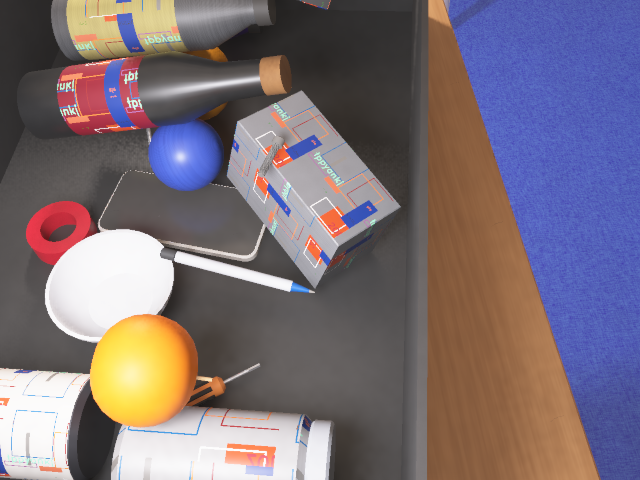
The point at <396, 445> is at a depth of 19.9 inches.
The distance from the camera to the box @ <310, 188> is 20.4 inches.
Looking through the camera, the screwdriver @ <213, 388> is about 20.5 inches away.
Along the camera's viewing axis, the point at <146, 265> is 23.2 inches out.
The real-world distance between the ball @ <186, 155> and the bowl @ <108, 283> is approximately 5.1 inches.
